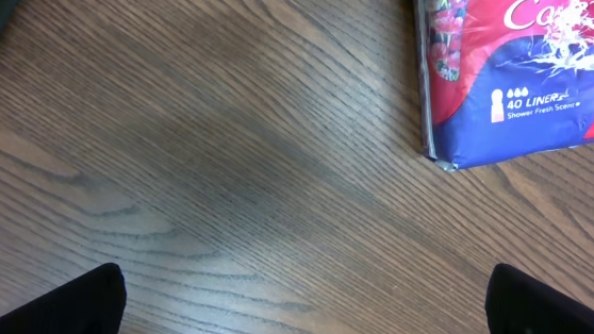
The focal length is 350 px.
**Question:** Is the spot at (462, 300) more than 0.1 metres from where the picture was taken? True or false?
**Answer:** true

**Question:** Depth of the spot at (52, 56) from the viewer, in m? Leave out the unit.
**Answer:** 0.209

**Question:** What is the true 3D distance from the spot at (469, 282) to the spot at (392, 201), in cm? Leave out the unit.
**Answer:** 9.0

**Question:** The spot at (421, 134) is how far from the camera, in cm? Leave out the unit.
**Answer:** 23.2

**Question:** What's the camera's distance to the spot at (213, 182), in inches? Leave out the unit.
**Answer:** 9.1

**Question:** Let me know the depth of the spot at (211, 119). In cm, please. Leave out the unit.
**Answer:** 22.2

